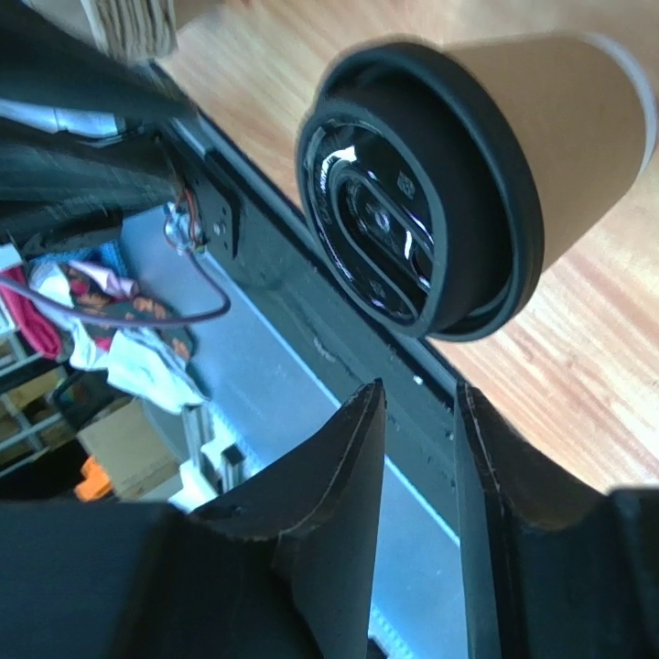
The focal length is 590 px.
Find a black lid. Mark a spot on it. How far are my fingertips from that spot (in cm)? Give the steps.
Where the fingertips would meet: at (416, 395), depth: about 14.9 cm
Black lid: at (420, 199), depth: about 14.6 cm
Ahead = object depth - fingertip depth = 14.6 - 14.9 = -0.3 cm
Right of the fingertips: about 0.1 cm
Down from the fingertips: about -4.9 cm
Distance = sqrt(ahead^2 + right^2 + down^2) = sqrt((-0.3)^2 + 0.1^2 + (-4.9)^2) = 4.9 cm
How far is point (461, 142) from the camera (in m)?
0.140
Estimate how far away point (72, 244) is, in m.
0.451
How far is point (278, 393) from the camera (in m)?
0.611
